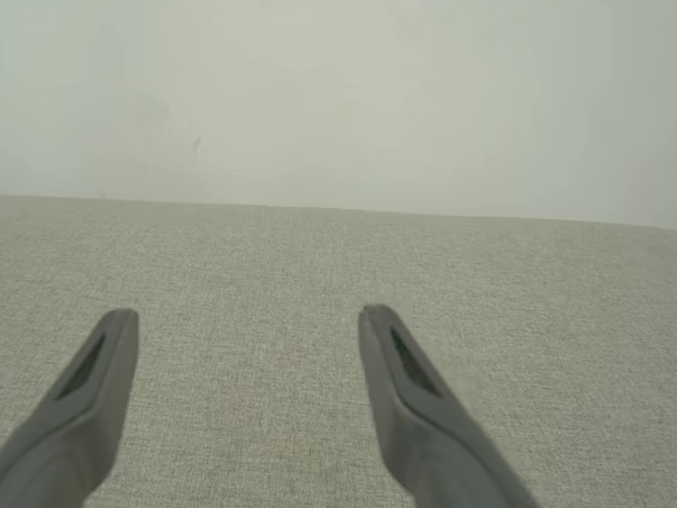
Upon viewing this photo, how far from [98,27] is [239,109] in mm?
174

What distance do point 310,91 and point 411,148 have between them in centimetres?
13.2

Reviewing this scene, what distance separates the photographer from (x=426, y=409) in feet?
0.28

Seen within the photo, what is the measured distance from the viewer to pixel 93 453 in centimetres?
8.0

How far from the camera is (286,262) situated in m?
0.38

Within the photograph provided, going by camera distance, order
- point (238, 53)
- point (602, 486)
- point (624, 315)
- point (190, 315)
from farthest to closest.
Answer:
point (238, 53) > point (624, 315) > point (190, 315) > point (602, 486)

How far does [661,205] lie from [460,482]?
2.367 ft

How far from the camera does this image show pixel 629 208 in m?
0.69

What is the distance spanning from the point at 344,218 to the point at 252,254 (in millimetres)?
112

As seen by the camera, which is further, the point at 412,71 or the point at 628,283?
the point at 412,71

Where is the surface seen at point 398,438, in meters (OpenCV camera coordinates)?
(0.009, 0.029, 0.086)

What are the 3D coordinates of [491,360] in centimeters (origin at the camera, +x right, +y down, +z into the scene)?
(8.1, 5.7, 30.0)

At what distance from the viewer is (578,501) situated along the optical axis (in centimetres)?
23.0

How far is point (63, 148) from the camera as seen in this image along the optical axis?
64.3 centimetres

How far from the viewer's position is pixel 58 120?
0.63 meters

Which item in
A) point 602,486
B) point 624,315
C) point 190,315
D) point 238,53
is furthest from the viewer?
point 238,53

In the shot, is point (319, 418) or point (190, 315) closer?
point (319, 418)

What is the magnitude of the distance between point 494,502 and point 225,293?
0.915 ft

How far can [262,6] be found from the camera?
58.9 centimetres

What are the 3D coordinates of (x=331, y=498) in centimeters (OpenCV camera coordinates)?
(-0.2, 10.0, 21.7)

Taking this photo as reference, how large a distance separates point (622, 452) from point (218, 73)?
53.1cm

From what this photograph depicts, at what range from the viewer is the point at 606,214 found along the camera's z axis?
696mm

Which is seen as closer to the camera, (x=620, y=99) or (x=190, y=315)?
(x=190, y=315)
